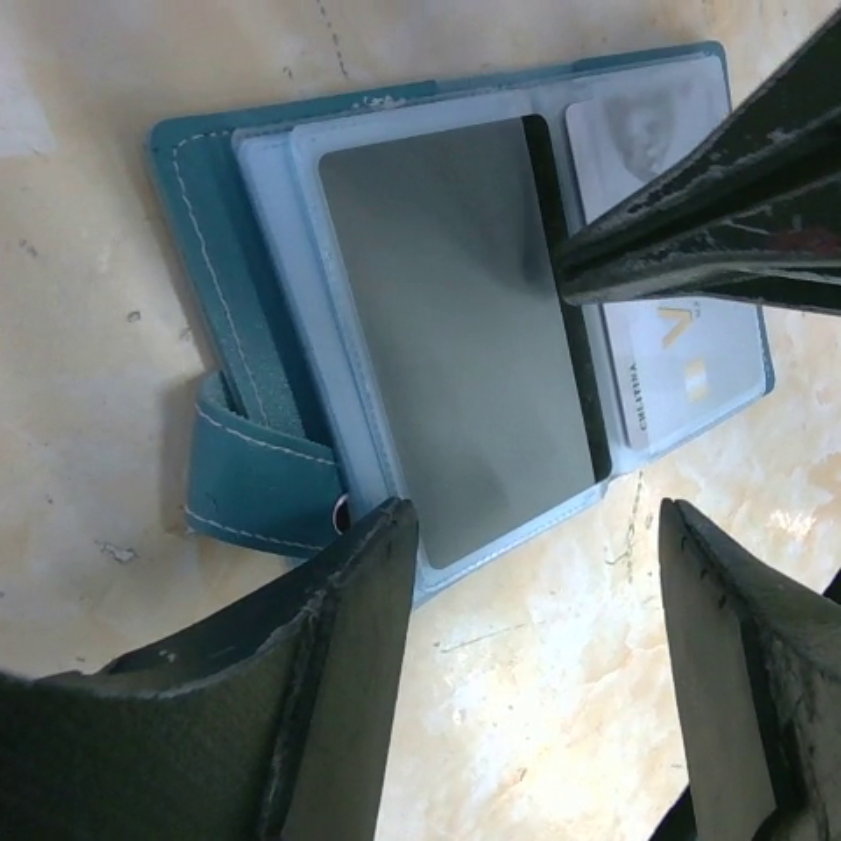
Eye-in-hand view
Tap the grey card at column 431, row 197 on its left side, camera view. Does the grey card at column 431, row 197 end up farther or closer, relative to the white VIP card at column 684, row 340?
Closer.
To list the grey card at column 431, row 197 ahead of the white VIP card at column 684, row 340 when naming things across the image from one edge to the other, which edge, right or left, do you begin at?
Left.
